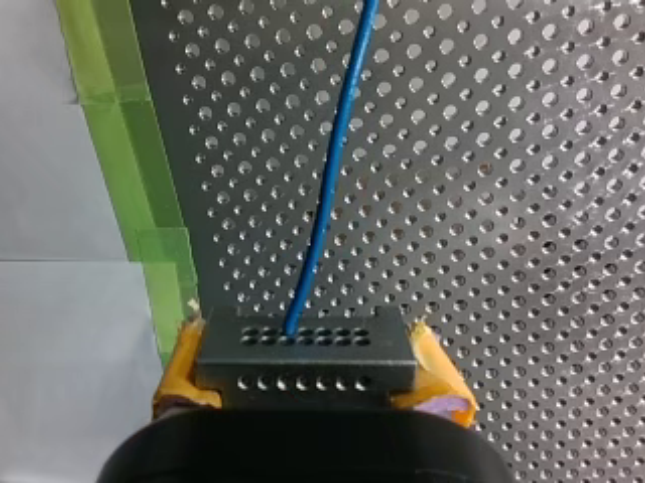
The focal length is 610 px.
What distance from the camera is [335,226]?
43.1 cm

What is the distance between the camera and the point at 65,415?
533 millimetres

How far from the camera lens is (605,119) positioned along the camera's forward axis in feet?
1.278

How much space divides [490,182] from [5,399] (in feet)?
1.494

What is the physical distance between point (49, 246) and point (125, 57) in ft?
0.528

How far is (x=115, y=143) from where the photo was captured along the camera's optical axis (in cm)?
42.2

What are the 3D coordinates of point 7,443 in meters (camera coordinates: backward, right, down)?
(-0.562, -0.300, 0.192)

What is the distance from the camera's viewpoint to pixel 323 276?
0.447 meters

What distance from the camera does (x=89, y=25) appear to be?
393mm

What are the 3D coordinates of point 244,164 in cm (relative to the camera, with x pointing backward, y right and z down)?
(-41.9, -5.4, -5.4)

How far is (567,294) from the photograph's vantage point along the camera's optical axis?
437 mm

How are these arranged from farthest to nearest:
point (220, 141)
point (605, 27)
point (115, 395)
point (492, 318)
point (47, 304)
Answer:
point (115, 395) → point (47, 304) → point (492, 318) → point (220, 141) → point (605, 27)

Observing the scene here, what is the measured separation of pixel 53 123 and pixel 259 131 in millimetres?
146

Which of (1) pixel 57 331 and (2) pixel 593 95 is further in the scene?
(1) pixel 57 331

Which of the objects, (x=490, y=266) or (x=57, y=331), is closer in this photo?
(x=490, y=266)

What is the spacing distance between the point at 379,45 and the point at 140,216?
20.7 centimetres

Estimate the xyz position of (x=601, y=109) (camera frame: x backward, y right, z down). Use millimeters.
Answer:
(-387, 172, -81)

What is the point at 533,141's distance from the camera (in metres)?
0.398

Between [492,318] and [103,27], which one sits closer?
[103,27]

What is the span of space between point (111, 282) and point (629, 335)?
386mm

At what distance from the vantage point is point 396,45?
1.254 feet

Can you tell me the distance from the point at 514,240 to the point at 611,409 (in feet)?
0.532

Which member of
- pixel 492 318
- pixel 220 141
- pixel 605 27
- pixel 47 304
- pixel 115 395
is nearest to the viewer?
pixel 605 27
